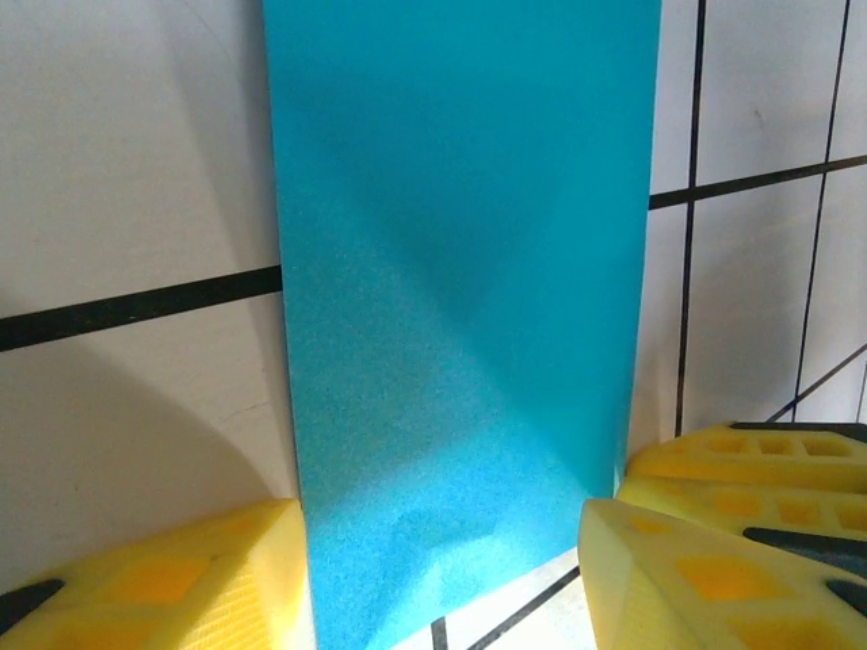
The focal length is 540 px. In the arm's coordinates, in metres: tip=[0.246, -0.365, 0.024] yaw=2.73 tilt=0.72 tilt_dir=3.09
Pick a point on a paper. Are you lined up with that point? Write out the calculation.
Paper: at (462, 142)
Where the gripper would land, going straight down: (391, 489)
Gap right in the picture ≈ 0.016 m
Gap up in the picture ≈ 0.065 m
Picture right, in the arm's axes = (cos(yaw), sin(yaw)) = (cos(2.73), sin(2.73)) = (-0.916, 0.400)
Picture up, in the arm's axes = (-sin(yaw), cos(yaw)) = (-0.400, -0.916)
Move = gap right × picture right + gap up × picture up = 0.016 × (-0.916, 0.400) + 0.065 × (-0.400, -0.916) = (-0.041, -0.053) m
Goal = tip + move = (0.246, -0.365) + (-0.041, -0.053) = (0.205, -0.418) m
Distance to move = √((-0.041)² + (-0.053)²) = 0.067 m
Lined up (within 0.02 m)? 0.067 ≥ 0.02, so no
